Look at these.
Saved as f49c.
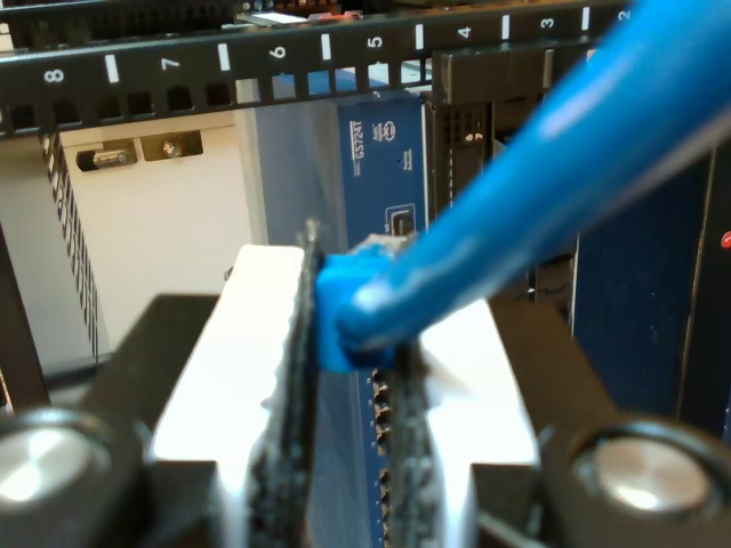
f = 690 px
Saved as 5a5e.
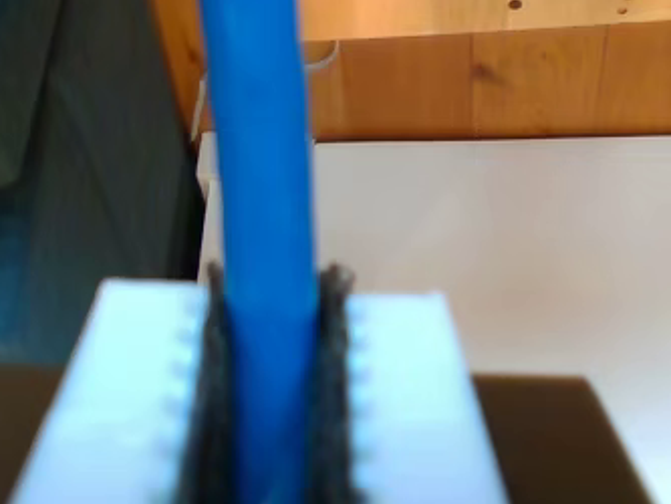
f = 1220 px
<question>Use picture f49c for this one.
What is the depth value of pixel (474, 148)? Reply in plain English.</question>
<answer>The camera is separated from pixel (474, 148) by 13.9 inches.</answer>
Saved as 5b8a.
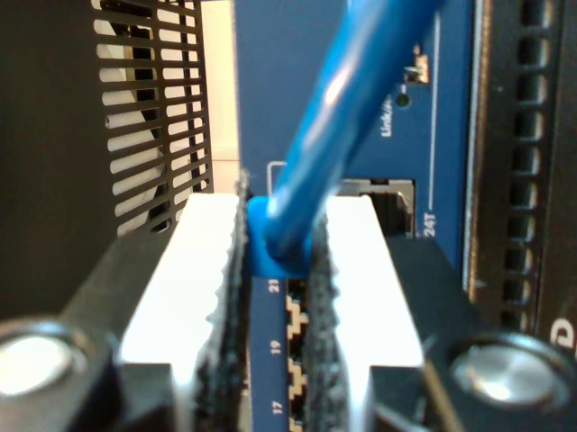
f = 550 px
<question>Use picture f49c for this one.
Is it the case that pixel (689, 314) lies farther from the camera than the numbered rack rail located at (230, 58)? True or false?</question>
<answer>true</answer>
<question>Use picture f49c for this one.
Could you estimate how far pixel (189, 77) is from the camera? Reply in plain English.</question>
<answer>From where the picture was taken, pixel (189, 77) is about 11.9 inches away.</answer>
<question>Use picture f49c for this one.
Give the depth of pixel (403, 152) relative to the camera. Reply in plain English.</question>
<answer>The camera sees pixel (403, 152) at a depth of 14.0 inches.</answer>
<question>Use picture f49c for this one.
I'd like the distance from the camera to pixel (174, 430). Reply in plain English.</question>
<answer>The estimated depth of pixel (174, 430) from the camera is 2.7 inches.</answer>
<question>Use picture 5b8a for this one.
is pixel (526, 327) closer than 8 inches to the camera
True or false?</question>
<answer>true</answer>
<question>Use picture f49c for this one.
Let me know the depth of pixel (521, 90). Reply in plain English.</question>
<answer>Pixel (521, 90) is at a depth of 13.2 inches.</answer>
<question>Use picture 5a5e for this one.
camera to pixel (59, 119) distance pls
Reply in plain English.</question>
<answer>The distance between the camera and pixel (59, 119) comes out to 51.0 inches.</answer>
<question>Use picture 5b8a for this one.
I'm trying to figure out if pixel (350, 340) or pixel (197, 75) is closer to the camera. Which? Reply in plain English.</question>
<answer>Measured from the camera, the closer of pixel (350, 340) and pixel (197, 75) is pixel (350, 340).</answer>
